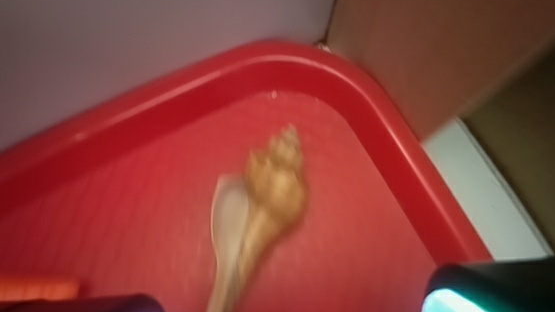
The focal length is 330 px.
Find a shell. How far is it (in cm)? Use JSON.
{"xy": [256, 207], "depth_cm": 12.3}
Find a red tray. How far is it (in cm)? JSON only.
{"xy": [105, 204], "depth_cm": 13.7}
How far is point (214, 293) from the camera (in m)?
0.127
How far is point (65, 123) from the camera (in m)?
0.131
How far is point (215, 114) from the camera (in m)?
0.154
